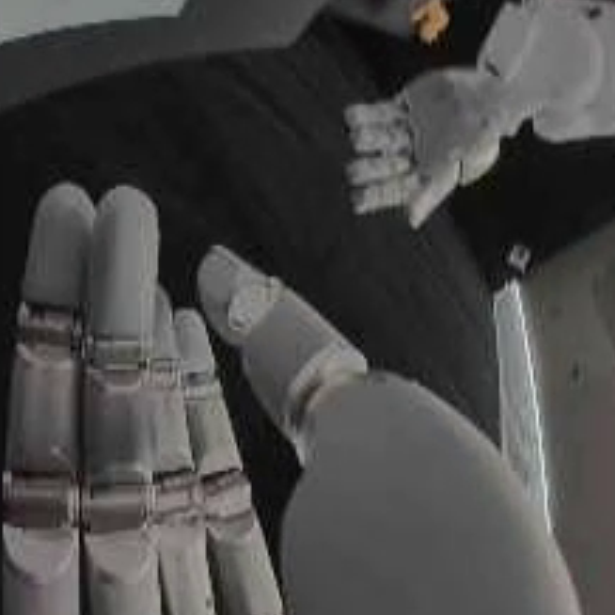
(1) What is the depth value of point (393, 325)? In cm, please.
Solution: The depth is 140.2 centimetres.
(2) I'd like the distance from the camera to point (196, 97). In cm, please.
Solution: The depth is 111.9 centimetres.
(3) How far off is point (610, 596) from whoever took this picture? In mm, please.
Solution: Looks like 1014 millimetres.
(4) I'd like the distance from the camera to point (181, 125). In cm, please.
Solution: About 102.2 centimetres from the camera.
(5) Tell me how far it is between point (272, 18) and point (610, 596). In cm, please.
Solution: The distance is about 180.1 centimetres.
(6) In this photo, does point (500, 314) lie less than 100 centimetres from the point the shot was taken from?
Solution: no
